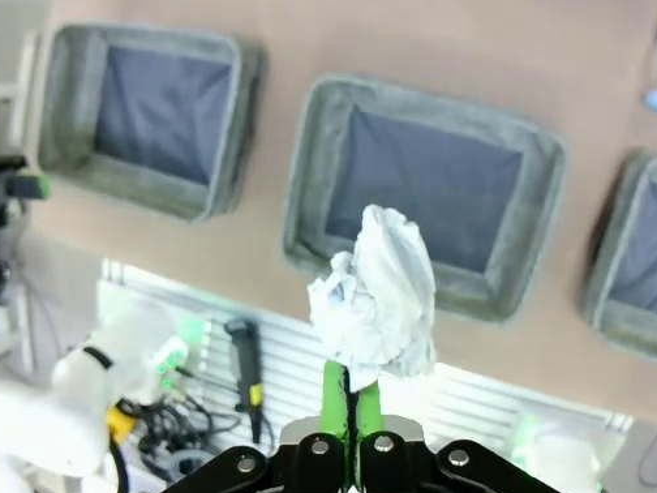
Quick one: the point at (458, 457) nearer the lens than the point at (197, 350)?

Yes.

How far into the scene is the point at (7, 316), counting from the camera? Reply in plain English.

The point at (7, 316) lies at roughly 195.5 cm from the camera.

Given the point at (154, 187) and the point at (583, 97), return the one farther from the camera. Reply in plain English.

Of the point at (154, 187) and the point at (583, 97), the one farther from the camera is the point at (154, 187).

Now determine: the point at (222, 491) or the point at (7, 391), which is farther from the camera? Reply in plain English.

Of the point at (222, 491) and the point at (7, 391), the one with the larger depth is the point at (7, 391).

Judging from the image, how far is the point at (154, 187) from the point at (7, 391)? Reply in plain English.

The point at (154, 187) and the point at (7, 391) are 36.5 cm apart.

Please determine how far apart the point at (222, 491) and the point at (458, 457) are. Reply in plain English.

The distance from the point at (222, 491) to the point at (458, 457) is 5.2 cm.

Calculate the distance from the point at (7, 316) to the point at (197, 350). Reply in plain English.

Measured point to point, the point at (7, 316) and the point at (197, 350) are 172.3 cm apart.

